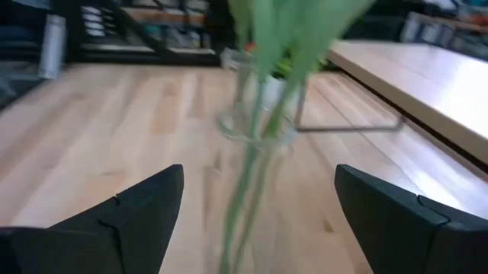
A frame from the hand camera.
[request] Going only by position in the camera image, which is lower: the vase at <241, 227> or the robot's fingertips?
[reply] In the camera image, the vase at <241, 227> appears lower than the robot's fingertips.
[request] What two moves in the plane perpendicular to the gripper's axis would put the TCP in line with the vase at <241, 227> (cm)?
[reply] It's 1.2 centimetres to the left and 11.8 centimetres down.
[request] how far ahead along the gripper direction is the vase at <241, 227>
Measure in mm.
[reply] Around 104 millimetres to go.
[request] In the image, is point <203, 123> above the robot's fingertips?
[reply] Yes.
